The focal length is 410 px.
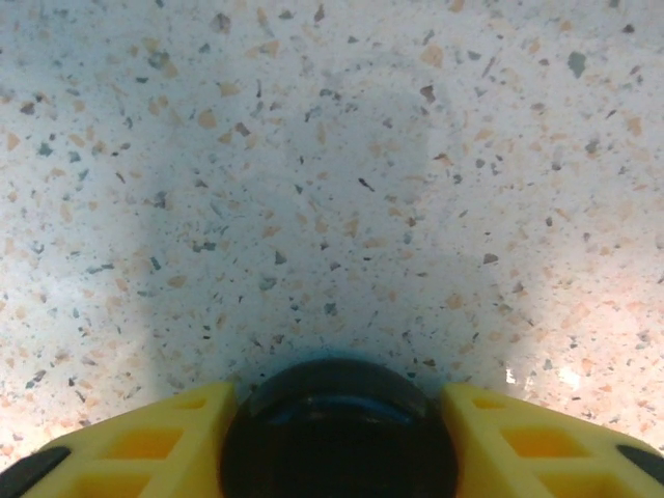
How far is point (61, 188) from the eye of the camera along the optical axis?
0.276 ft

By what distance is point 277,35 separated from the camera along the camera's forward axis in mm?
75

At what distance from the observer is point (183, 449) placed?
0.064 m

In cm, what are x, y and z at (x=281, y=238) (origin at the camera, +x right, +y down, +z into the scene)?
(-1.1, -0.3, 8.5)

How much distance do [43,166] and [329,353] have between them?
2.83 inches

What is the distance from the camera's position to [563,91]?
0.076m

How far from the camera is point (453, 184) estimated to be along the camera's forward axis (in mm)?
81

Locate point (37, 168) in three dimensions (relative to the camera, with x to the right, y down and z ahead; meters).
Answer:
(-0.061, -0.018, 0.083)

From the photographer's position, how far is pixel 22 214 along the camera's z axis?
8.6 centimetres

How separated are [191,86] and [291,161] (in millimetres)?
24

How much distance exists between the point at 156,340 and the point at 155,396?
0.57 inches

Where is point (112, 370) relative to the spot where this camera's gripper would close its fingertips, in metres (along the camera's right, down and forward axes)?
(-0.053, -0.007, 0.001)

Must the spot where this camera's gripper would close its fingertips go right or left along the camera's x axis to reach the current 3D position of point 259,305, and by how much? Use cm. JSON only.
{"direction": "left", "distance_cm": 1.7}

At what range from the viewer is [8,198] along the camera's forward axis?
0.279 ft

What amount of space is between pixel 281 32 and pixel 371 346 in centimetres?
6.6

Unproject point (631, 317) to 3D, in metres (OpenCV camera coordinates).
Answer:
(0.063, 0.014, 0.086)

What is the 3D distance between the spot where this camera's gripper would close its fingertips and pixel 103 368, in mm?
56

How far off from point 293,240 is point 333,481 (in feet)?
0.154

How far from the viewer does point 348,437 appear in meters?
0.073

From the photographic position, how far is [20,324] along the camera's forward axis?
9.2 cm
